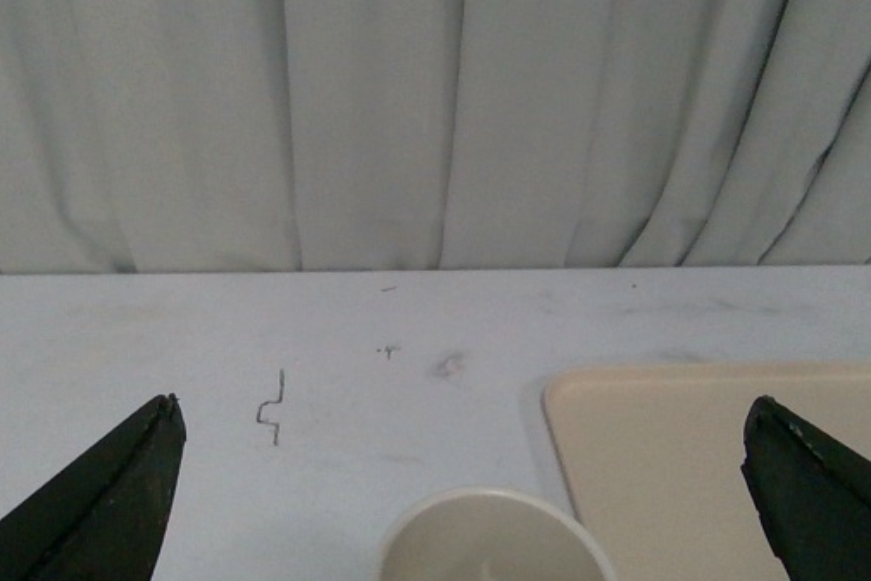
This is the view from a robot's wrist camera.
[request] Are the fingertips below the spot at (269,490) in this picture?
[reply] No.
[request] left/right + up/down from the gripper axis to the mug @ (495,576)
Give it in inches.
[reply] 1.7 inches right, then 9.0 inches down.
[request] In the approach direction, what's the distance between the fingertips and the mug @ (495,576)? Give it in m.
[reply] 0.130 meters.
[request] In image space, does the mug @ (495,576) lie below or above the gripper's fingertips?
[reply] Below.
